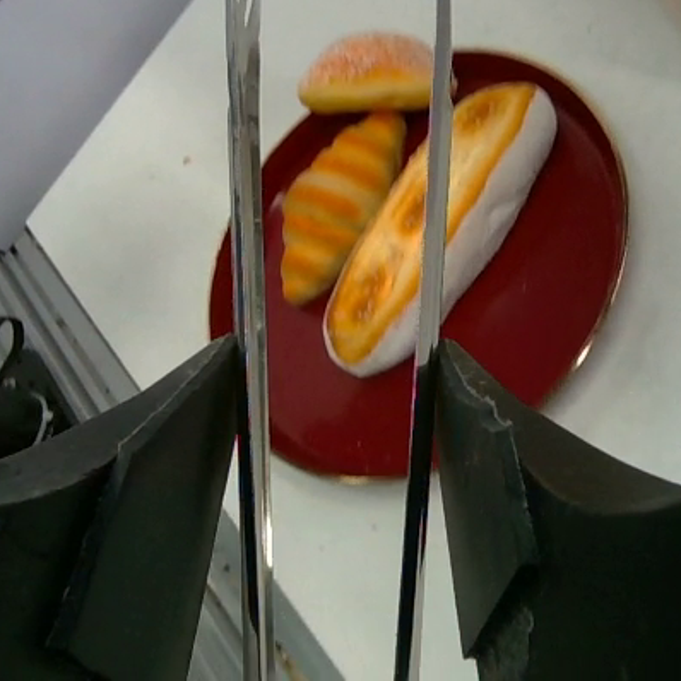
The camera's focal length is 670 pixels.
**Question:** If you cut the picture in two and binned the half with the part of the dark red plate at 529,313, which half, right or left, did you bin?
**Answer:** right

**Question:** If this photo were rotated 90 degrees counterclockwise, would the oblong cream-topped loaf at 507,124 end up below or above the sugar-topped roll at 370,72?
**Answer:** above

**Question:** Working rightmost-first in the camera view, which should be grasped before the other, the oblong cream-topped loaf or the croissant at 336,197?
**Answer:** the oblong cream-topped loaf

